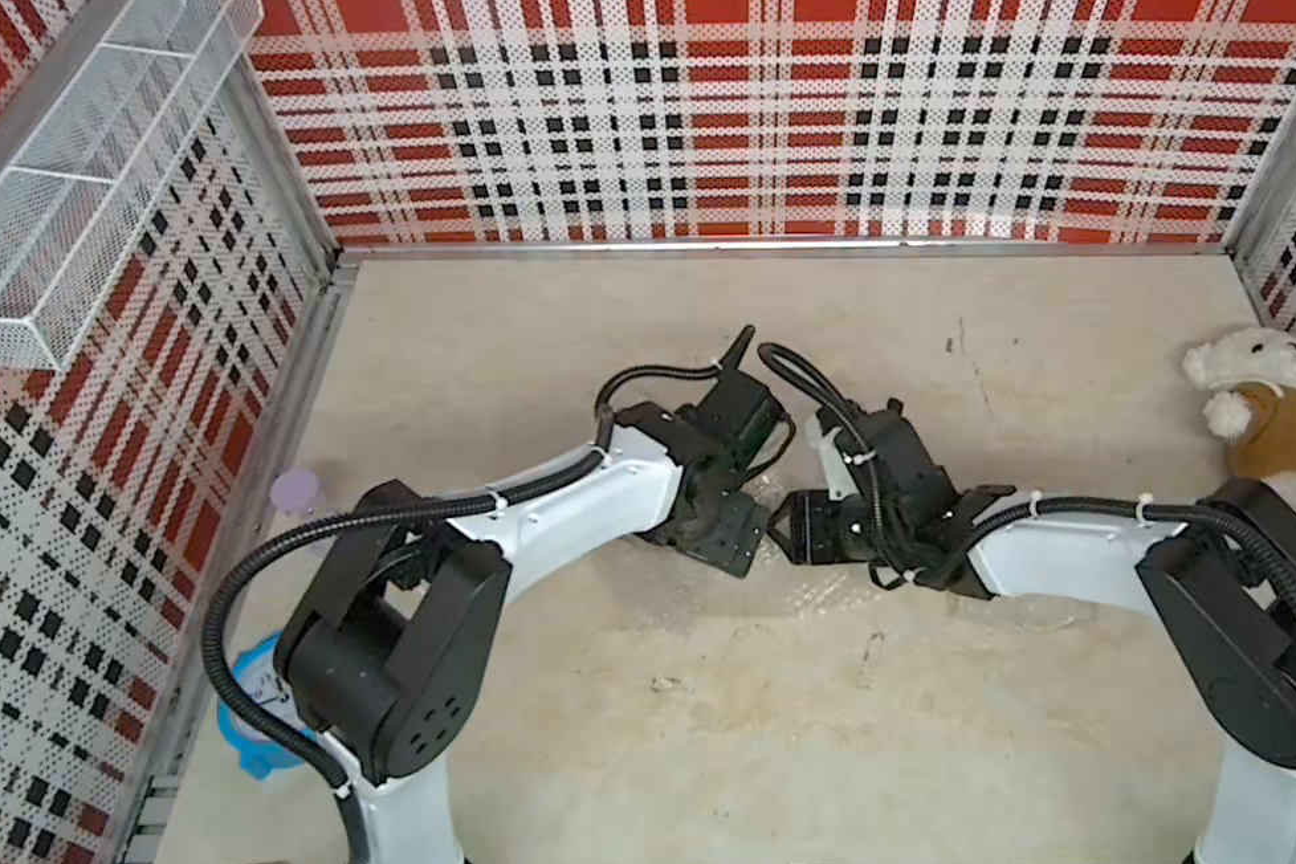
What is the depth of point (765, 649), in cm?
91.0
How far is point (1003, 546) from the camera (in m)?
0.66
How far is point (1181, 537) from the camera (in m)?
0.54
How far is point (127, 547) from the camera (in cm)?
88.9
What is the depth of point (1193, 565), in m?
0.51
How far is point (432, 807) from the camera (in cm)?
59.2
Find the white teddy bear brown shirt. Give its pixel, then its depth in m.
(1267, 394), 0.981 m
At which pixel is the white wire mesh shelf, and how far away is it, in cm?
(119, 119), 81.5 cm
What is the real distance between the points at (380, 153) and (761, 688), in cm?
76.0
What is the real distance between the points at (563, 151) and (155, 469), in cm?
55.1
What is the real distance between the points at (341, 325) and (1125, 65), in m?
0.96
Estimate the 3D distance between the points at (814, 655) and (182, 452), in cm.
66.1
